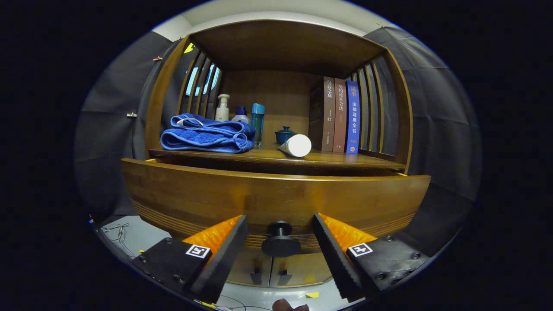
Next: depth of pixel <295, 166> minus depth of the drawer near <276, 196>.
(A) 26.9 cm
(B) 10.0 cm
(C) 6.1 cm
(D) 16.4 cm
(C) 6.1 cm
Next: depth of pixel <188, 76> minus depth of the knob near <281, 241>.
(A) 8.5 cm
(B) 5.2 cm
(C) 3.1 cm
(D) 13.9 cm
(D) 13.9 cm
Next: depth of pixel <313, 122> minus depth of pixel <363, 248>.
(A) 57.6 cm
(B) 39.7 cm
(B) 39.7 cm
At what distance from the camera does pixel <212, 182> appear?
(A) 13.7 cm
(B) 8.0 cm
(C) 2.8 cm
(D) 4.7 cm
(A) 13.7 cm
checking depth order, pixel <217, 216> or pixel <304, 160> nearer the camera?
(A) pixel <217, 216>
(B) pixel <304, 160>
(A) pixel <217, 216>
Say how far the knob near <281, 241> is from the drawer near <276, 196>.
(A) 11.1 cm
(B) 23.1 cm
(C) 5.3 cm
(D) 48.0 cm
(C) 5.3 cm
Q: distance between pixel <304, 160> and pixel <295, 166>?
1.6 cm.
